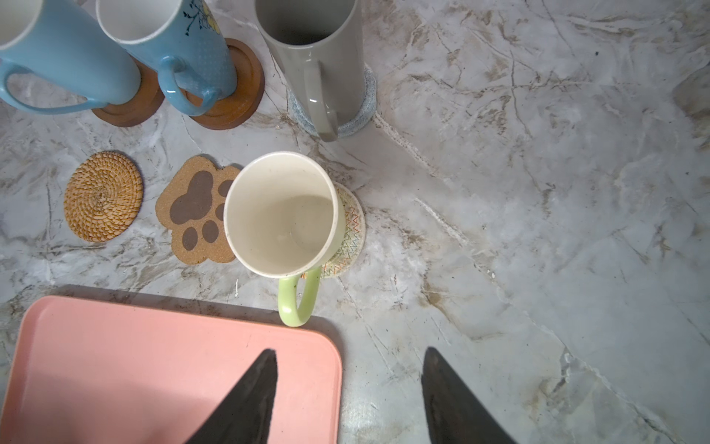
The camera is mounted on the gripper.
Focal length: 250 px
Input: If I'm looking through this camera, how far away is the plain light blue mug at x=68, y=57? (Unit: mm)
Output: approximately 243 mm
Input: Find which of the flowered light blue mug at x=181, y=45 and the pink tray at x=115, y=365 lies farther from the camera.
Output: the pink tray
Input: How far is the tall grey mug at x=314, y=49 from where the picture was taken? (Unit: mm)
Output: approximately 175 mm
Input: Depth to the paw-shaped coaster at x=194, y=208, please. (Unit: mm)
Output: approximately 292 mm
